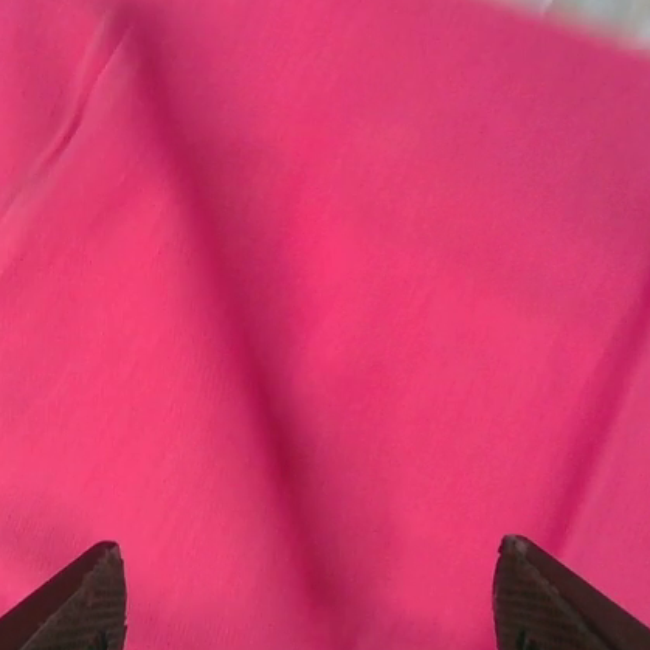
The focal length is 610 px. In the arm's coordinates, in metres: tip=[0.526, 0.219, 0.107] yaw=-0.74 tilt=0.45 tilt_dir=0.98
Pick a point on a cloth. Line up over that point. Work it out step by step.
Cloth: at (303, 286)
Going straight down, the gripper lands at: (328, 461)
Offset right in the image ~ -0.008 m
Offset up in the image ~ 0.053 m
Image right, in the arm's axes = (cos(yaw), sin(yaw)) = (cos(-0.74), sin(-0.74)) = (0.738, -0.674)
Image up, in the arm's axes = (-sin(yaw), cos(yaw)) = (0.674, 0.738)
Move = offset right * image right + offset up * image up = -0.008 * (0.738, -0.674) + 0.053 * (0.674, 0.738) = (0.030, 0.045) m
Target = tip + move = (0.526, 0.219) + (0.030, 0.045) = (0.556, 0.264) m
Distance to move = sqrt(0.030**2 + 0.045**2) = 0.054 m
Lined up to begin with (within 0.02 m)? 0.054 >= 0.02, so no
